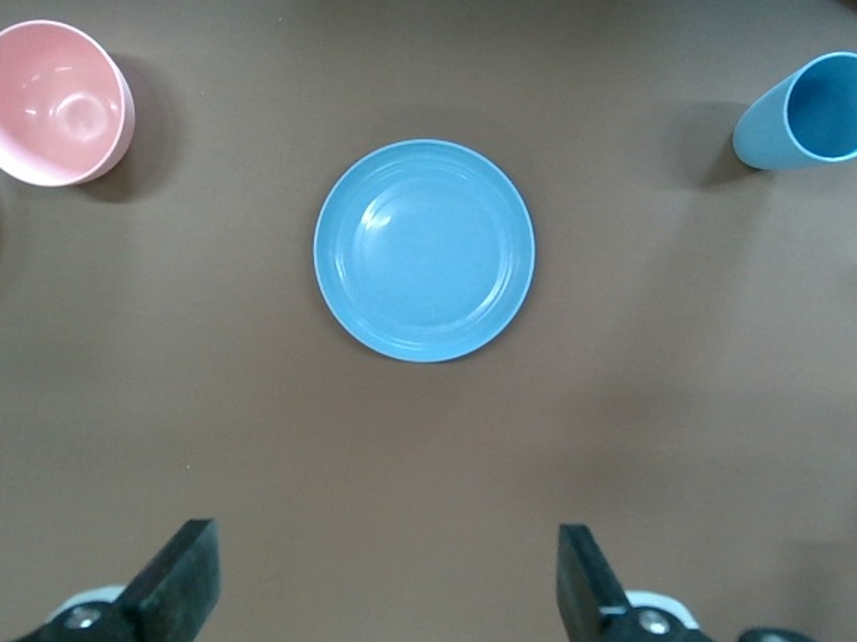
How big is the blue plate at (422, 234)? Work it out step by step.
Physical size ≈ 20.1 cm
Edge pixels: (346, 328), (502, 173)
Size in pixels = √((502 − 346)² + (328 − 173)²) = 220 px
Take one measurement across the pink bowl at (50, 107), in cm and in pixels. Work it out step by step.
Physical size ≈ 13.7 cm
Edge pixels: (50, 21), (50, 186)
Size in pixels = 186 − 21 = 165 px
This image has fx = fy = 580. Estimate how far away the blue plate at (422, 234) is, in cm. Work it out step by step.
Depth = focal length × physical size / size in pixels = 580 × 20.1 / 220 = 53.0 cm
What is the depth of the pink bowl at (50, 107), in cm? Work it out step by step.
Depth = focal length × physical size / size in pixels = 580 × 13.7 / 165 = 48.2 cm
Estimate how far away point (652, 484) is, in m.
0.564
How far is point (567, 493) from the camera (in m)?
0.566
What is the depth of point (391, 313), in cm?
54.7
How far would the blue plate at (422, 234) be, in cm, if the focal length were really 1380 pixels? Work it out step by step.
Depth = focal length × physical size / size in pixels = 1380 × 20.1 / 220 = 126.1 cm
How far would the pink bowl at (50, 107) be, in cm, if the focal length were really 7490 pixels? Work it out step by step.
Depth = focal length × physical size / size in pixels = 7490 × 13.7 / 165 = 621.9 cm
